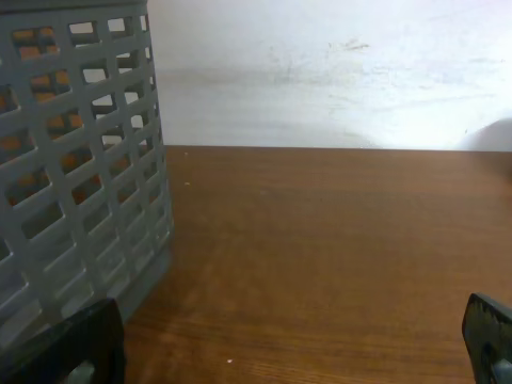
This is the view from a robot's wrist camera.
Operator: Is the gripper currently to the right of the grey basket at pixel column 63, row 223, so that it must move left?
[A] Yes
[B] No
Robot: [A]
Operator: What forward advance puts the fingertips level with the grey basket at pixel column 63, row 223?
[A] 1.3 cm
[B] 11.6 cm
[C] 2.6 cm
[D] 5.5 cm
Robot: [B]
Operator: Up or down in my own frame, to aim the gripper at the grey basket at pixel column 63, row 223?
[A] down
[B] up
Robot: [A]
